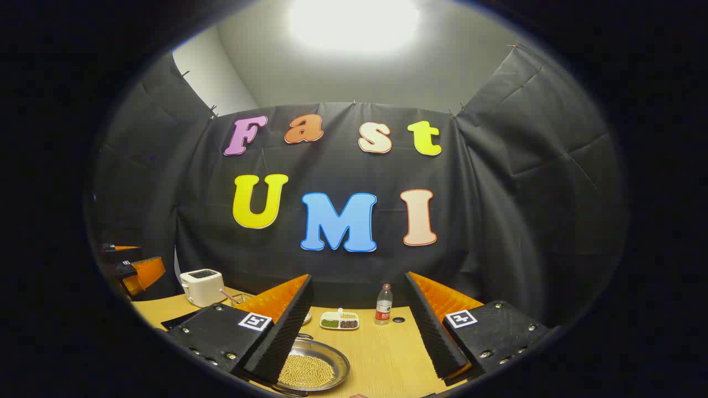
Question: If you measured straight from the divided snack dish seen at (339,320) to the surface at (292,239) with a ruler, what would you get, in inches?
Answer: 18.8in.

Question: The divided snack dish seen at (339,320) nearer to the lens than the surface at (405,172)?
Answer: Yes.

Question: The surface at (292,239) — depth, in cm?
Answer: 79.4cm.

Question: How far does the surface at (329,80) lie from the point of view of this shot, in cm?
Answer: 188.6cm.

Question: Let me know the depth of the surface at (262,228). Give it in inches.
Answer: 31.5in.

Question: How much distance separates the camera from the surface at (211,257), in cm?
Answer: 73.3cm.

